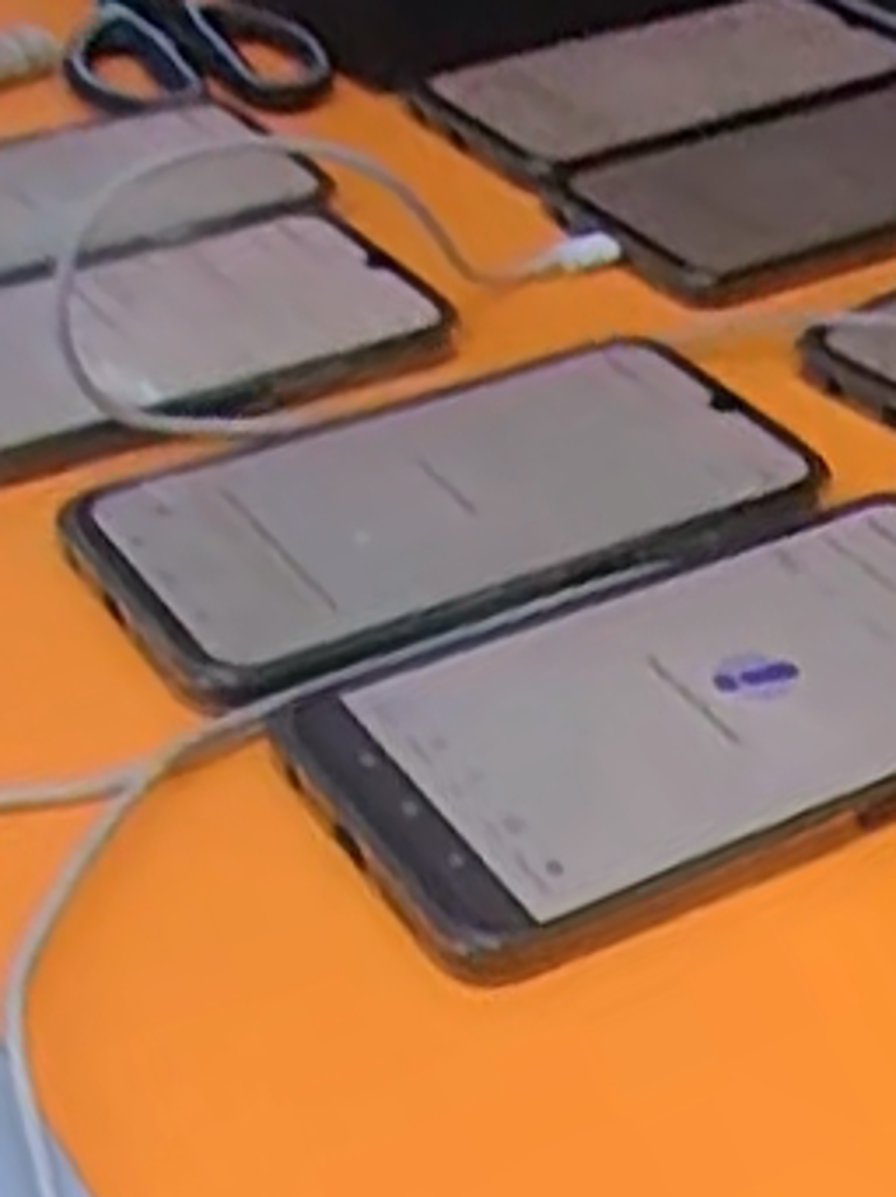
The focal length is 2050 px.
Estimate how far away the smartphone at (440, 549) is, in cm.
47.2
